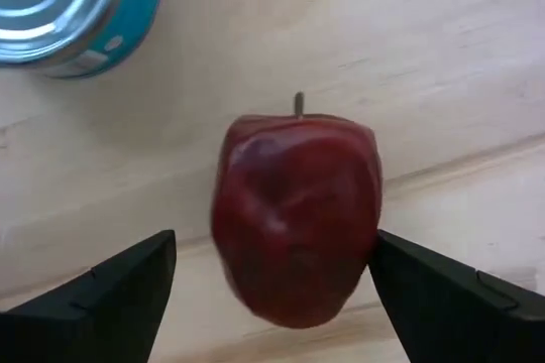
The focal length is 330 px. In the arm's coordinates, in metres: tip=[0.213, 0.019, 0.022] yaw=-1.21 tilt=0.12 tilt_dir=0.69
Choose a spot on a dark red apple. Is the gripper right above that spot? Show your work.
Dark red apple: at (297, 218)
Going straight down, the gripper lands at: (274, 241)
Offset right in the image ≈ 0.006 m
Offset up in the image ≈ 0.013 m
Image right, in the arm's axes = (cos(yaw), sin(yaw)) = (cos(-1.21), sin(-1.21)) = (0.353, -0.936)
Image up, in the arm's axes = (-sin(yaw), cos(yaw)) = (0.936, 0.353)
Move = offset right × image right + offset up × image up = 0.006 × (0.353, -0.936) + 0.013 × (0.936, 0.353) = (0.014, -0.001) m
New position = tip + move = (0.213, 0.019) + (0.014, -0.001) = (0.227, 0.018) m
Distance to move = √(0.014² + (-0.001)²) = 0.014 m
Lined up (within 0.02 m)? 0.014 < 0.02, so yes
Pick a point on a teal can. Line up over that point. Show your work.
Teal can: at (38, 29)
Going straight down, the gripper lands at: (274, 241)
Offset right in the image ≈ -0.076 m
Offset up in the image ≈ 0.068 m
Image right, in the arm's axes = (cos(yaw), sin(yaw)) = (cos(-1.21), sin(-1.21)) = (0.353, -0.936)
Image up, in the arm's axes = (-sin(yaw), cos(yaw)) = (0.936, 0.353)
Move = offset right × image right + offset up × image up = -0.076 × (0.353, -0.936) + 0.068 × (0.936, 0.353) = (0.037, 0.095) m
New position = tip + move = (0.213, 0.019) + (0.037, 0.095) = (0.250, 0.114) m
Distance to move = √(0.037² + 0.095²) = 0.102 m
Already lined up (within 0.02 m)? 0.102 ≥ 0.02, so no
